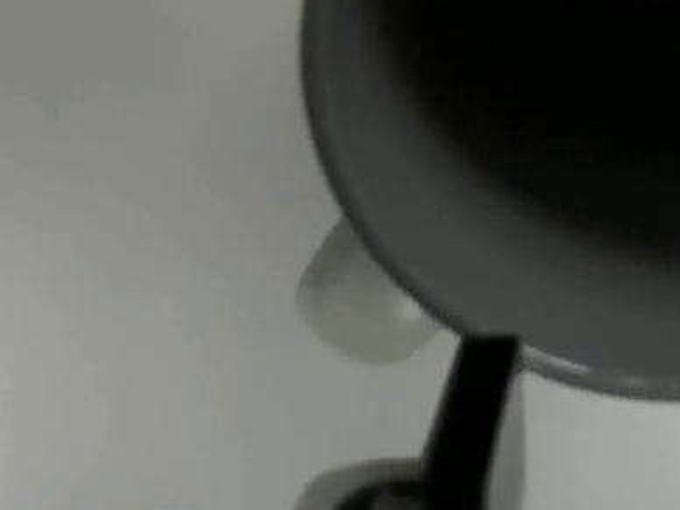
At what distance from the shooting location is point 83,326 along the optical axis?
33.5 centimetres

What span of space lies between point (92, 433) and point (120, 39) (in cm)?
11.0

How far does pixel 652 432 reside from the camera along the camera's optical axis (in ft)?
1.045

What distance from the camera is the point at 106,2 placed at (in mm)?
290

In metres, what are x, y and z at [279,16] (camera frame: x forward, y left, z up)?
(0.283, 0.012, 0.051)

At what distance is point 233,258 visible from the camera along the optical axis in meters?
0.317

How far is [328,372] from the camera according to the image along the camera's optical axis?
0.328 meters

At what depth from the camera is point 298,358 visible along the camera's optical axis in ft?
1.076

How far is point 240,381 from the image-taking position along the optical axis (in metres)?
0.335

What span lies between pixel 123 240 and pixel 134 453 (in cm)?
6.3

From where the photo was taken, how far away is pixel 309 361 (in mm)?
328

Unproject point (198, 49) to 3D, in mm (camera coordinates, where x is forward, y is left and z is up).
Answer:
(291, 29, 44)

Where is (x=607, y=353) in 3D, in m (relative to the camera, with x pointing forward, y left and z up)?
(0.172, -0.036, -0.013)

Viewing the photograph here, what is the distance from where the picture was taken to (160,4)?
288 mm

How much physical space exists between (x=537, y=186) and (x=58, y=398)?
177 mm

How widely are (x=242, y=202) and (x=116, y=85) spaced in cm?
3.7
